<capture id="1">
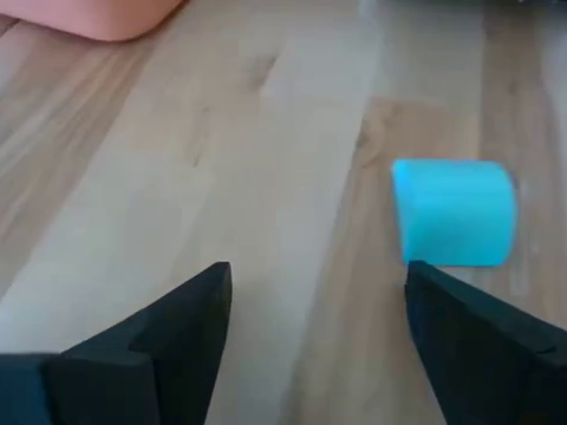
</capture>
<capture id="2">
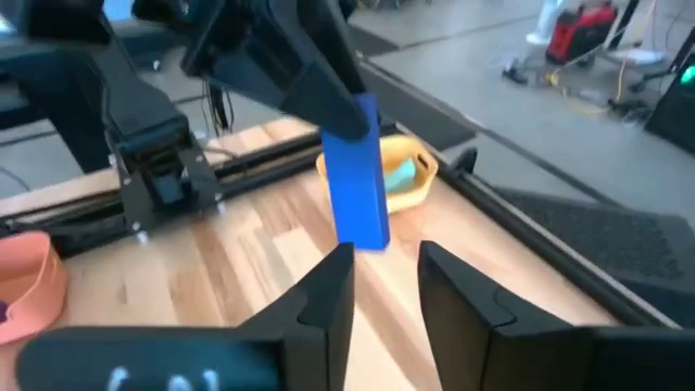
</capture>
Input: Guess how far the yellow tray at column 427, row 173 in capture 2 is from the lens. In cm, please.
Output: The depth is 50.0 cm.
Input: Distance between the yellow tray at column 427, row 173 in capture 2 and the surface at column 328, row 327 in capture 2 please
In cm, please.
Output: Approximately 45.6 cm.
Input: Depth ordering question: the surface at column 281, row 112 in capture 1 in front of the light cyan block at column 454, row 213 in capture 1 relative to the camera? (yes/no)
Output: No
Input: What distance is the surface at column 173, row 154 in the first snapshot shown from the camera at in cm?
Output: Roughly 13.2 cm.
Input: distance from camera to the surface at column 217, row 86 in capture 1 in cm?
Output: It's about 15.1 cm away.
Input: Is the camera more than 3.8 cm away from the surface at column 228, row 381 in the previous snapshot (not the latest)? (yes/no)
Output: Yes
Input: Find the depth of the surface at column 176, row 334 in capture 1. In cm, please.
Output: About 6.7 cm.
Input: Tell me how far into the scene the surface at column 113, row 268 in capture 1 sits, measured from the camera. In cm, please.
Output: Depth: 10.9 cm.
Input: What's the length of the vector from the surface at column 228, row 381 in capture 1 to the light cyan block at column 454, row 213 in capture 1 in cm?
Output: The distance is about 6.9 cm.
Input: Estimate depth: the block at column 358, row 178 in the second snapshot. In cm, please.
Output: Approximately 17.7 cm.
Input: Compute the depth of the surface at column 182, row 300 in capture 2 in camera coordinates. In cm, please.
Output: The depth is 39.7 cm.
